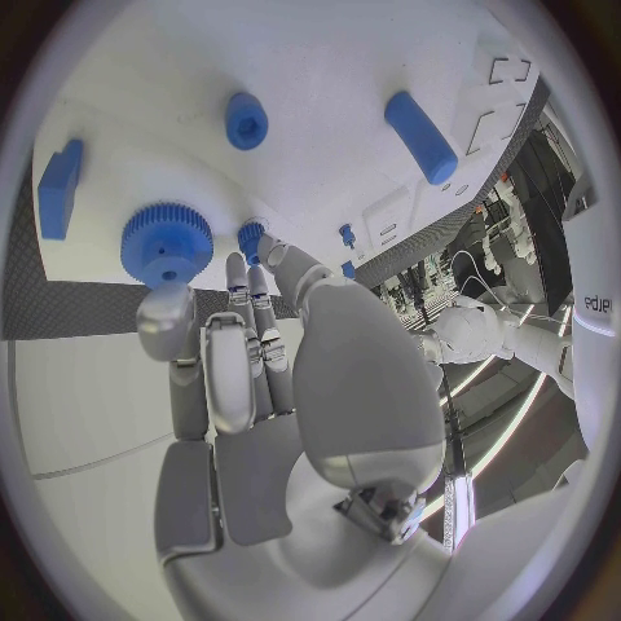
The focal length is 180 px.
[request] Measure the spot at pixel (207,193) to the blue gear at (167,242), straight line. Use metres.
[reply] 0.032 m
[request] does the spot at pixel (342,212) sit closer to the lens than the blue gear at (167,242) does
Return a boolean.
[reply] false
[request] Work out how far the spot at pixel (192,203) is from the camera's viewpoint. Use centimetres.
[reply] 8.1 cm
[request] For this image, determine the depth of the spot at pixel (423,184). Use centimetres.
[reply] 14.2 cm
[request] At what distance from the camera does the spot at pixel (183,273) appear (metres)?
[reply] 0.097 m
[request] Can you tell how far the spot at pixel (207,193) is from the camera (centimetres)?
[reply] 8.1 cm
